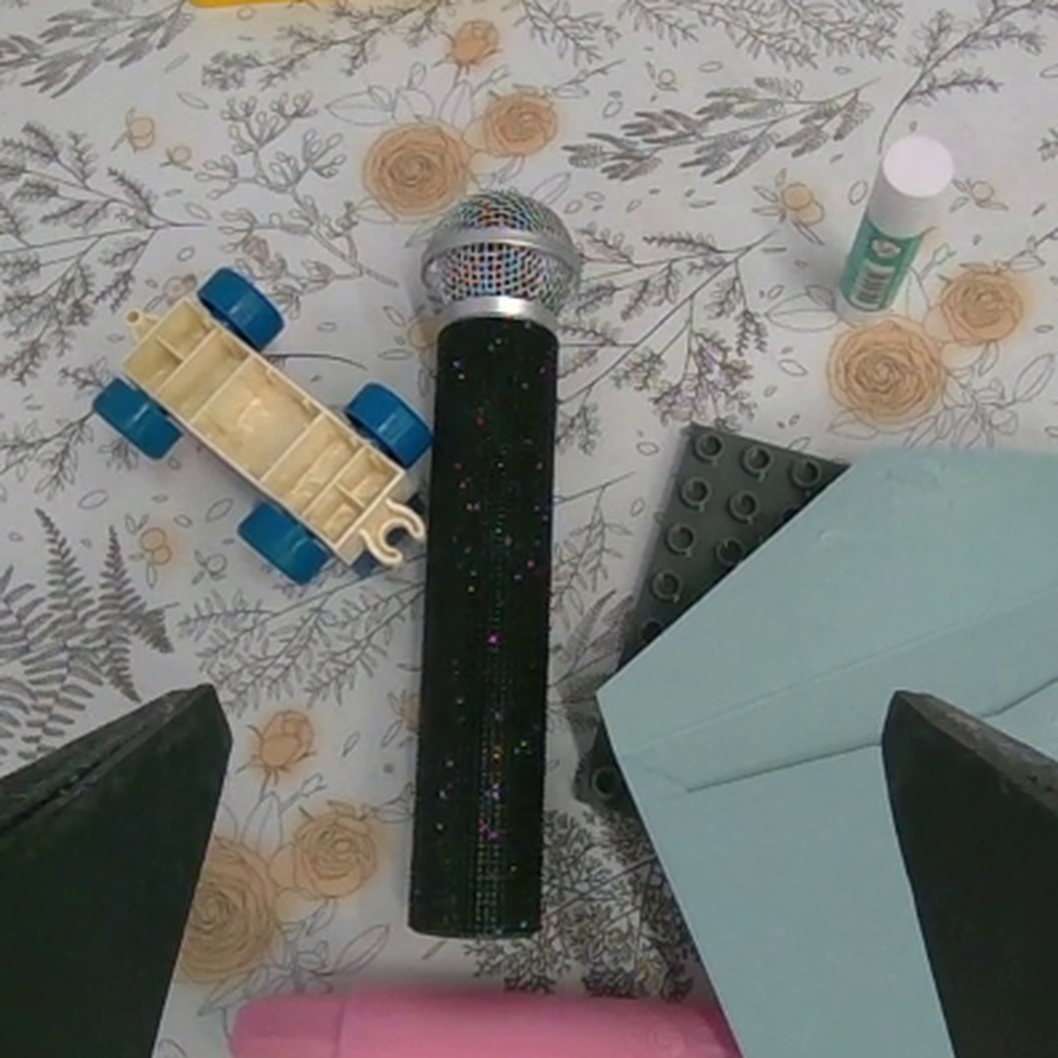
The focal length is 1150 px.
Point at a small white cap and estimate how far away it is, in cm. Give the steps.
Pixel: (918, 163)
Edge pixels: (894, 236), (926, 140)
Span in the image = √((926 - 894)² + (236 - 140)²) = 101 px
Actual span ≈ 2.6 cm
Depth = focal length · actual span / span in the image = 1150 · 2.6 / 101 = 29.6 cm
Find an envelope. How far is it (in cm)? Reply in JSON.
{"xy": [1038, 587], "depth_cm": 34.6}
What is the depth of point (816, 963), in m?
0.296
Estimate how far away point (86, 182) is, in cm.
42.4
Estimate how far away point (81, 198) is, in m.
0.422
